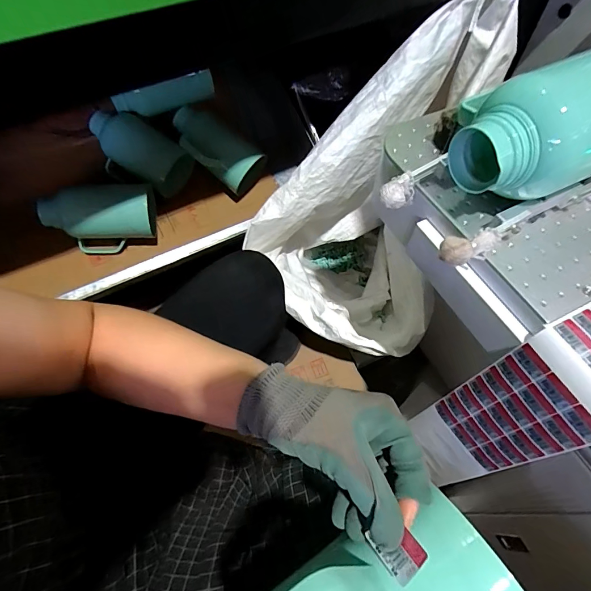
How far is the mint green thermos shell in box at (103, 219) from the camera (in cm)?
90.7
